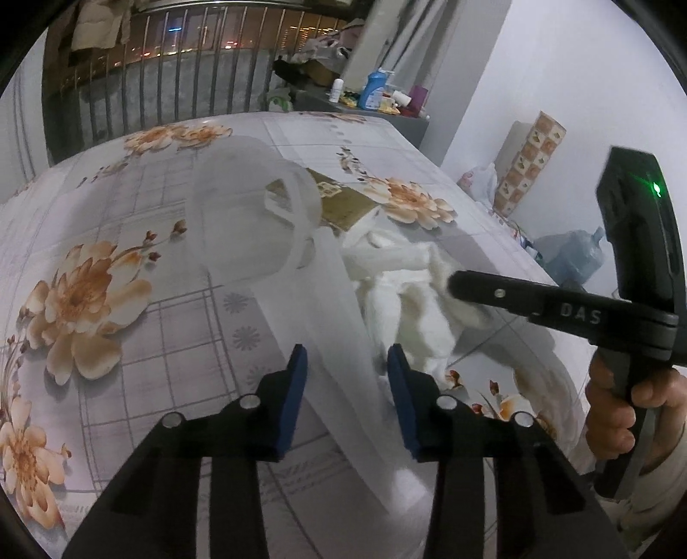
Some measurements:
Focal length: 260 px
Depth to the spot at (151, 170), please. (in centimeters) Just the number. 19.9
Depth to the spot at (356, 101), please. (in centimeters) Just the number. 84.8
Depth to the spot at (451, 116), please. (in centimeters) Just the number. 102.8
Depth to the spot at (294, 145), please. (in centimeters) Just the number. 28.4
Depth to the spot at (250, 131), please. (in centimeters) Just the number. 28.4
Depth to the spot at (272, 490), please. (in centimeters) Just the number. 8.3
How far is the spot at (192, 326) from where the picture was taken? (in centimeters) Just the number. 12.2
